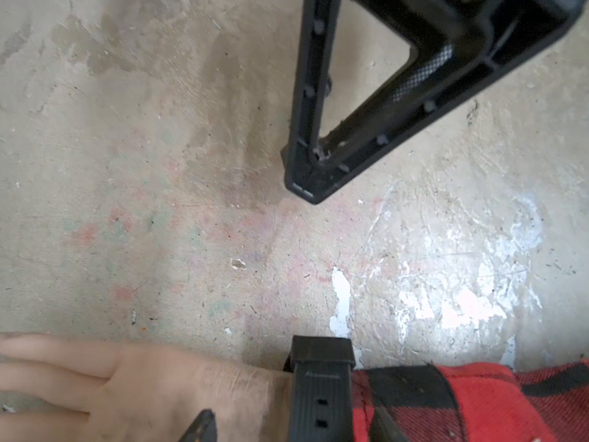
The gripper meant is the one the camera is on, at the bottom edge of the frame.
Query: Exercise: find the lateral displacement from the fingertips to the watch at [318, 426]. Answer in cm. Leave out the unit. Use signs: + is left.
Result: -0.8
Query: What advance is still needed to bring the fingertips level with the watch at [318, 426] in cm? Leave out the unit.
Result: 0.6
